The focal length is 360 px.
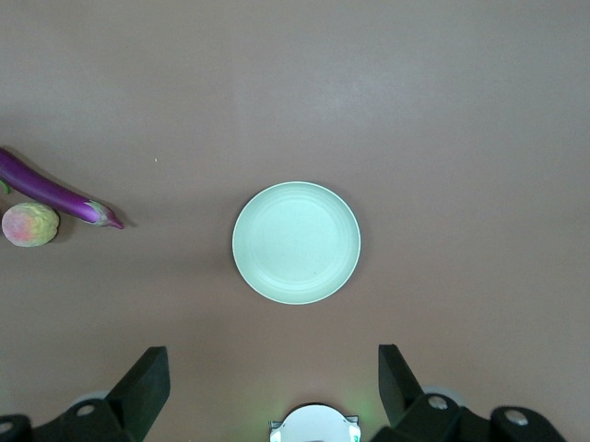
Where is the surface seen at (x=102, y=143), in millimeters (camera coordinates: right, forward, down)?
(-330, 602, -135)

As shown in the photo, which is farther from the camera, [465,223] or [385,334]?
[385,334]

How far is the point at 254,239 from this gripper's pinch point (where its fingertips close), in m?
0.477

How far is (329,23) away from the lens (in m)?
0.563

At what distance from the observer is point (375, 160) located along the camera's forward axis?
614 millimetres

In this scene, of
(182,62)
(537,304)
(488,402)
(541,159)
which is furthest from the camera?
(488,402)

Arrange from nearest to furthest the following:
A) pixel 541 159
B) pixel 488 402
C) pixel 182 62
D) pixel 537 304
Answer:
pixel 182 62
pixel 541 159
pixel 537 304
pixel 488 402

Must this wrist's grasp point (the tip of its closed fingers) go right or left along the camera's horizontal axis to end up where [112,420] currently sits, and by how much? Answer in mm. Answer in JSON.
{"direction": "left", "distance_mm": 42}

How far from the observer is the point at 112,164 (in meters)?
0.610

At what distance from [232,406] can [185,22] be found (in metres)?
0.713

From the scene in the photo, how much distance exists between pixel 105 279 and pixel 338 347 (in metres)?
0.459

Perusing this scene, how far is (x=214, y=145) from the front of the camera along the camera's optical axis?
0.605m

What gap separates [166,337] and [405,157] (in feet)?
1.818

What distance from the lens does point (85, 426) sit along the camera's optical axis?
0.096 metres

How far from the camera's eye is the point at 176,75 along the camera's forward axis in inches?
22.78

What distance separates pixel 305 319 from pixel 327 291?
0.260 ft

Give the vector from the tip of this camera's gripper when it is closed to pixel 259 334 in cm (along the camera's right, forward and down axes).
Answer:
(-6.2, 52.3, 15.7)

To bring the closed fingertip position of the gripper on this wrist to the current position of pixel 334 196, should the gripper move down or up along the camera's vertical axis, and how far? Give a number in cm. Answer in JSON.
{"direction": "up", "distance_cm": 10.4}

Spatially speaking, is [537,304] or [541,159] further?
[537,304]

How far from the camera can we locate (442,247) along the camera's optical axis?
65.1 centimetres

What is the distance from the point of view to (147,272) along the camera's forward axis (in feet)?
2.143

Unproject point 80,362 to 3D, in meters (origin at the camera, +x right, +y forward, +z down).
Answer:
(-0.424, 0.692, 0.274)

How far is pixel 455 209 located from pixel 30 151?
74.5 cm

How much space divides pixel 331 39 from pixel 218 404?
715mm

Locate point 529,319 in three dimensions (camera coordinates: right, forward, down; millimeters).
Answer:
(452, 687, 190)

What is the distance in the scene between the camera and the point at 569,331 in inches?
27.32

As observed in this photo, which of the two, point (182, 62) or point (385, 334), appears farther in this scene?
point (385, 334)
